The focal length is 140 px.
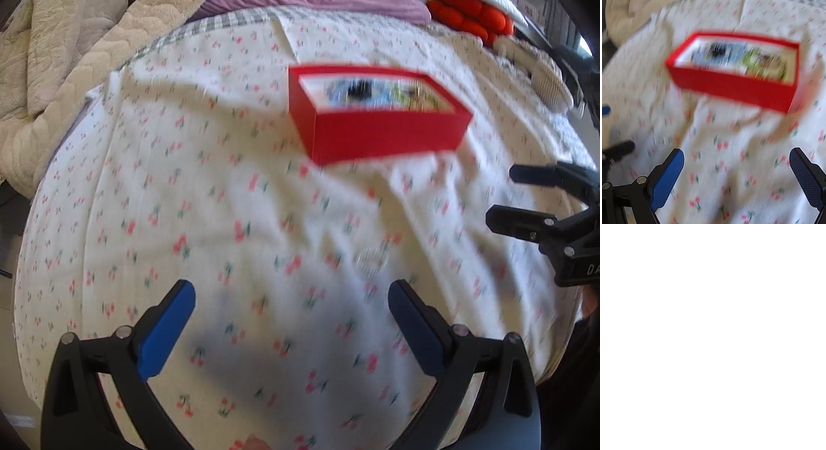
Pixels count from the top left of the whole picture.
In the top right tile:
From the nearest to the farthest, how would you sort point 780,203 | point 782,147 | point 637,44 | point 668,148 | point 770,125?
point 780,203
point 782,147
point 770,125
point 668,148
point 637,44

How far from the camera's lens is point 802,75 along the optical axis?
0.192 m

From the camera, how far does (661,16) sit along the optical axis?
42.9 cm

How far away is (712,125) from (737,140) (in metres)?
0.040

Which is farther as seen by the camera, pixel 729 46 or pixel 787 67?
pixel 729 46

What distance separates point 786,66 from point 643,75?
0.279 m

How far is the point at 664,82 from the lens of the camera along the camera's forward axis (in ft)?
0.815

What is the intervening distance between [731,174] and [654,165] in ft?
0.361

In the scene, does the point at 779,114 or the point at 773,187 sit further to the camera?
the point at 779,114

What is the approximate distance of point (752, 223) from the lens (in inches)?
4.47

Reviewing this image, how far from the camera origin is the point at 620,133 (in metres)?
0.225

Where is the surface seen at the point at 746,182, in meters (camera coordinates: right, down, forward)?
(0.034, 0.079, 0.144)

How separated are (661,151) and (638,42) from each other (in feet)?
1.434

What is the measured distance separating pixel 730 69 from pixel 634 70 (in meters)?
0.262

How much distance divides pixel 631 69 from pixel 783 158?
0.380m

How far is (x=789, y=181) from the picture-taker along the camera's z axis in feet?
0.413

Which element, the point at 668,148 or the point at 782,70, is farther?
the point at 668,148

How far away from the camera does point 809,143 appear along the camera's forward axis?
140mm

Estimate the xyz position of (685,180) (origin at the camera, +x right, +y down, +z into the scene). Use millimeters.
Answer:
(-37, 83, 161)

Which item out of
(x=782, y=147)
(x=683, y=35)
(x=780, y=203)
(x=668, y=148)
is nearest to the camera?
(x=780, y=203)

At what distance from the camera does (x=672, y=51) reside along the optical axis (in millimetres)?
272

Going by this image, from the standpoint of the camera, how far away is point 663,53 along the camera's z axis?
298 mm

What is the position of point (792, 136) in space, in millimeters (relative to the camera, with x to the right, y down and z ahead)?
(89, 28, 145)
